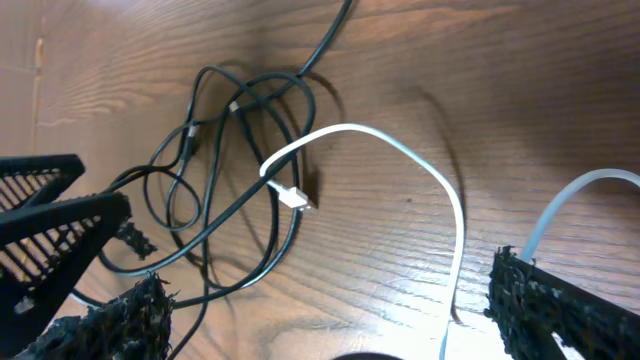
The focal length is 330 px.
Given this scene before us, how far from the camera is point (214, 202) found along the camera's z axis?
11.76 inches

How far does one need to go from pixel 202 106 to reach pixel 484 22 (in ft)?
0.82

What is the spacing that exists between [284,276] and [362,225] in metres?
0.08

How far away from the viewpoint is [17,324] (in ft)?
0.47

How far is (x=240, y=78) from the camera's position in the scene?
0.28 metres

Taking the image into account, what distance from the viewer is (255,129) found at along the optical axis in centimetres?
26.8

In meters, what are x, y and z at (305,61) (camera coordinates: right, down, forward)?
(-0.009, -0.086, 0.238)

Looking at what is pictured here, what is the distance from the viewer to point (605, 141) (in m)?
0.13

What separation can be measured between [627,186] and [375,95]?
0.413ft

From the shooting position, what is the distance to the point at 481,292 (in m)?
0.16

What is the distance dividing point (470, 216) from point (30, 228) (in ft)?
0.68

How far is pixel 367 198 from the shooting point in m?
0.20

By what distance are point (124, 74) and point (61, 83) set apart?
302mm

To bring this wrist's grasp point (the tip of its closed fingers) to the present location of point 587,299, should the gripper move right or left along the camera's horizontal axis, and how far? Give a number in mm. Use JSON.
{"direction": "right", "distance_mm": 57}

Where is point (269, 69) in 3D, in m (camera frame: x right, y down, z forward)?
(-0.038, -0.088, 0.261)

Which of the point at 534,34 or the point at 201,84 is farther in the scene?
the point at 201,84

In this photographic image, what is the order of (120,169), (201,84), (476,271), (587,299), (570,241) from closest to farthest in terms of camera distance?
(587,299) → (570,241) → (476,271) → (201,84) → (120,169)

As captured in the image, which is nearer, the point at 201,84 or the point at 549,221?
the point at 549,221

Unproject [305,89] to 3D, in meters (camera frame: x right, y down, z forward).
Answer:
(-0.008, -0.063, 0.229)

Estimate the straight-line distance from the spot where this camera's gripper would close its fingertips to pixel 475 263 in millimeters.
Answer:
104

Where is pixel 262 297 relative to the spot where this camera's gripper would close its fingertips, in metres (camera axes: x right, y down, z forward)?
(-0.043, 0.059, 0.160)

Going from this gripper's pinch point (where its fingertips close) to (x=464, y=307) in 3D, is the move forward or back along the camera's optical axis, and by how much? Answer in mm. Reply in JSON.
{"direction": "forward", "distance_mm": 69}

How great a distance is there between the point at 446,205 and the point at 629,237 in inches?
2.80

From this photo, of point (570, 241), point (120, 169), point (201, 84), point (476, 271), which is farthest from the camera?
point (120, 169)

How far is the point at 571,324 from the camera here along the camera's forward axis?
0.07m

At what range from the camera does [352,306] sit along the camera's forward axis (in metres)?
0.20

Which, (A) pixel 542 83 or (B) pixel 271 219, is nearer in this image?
(A) pixel 542 83
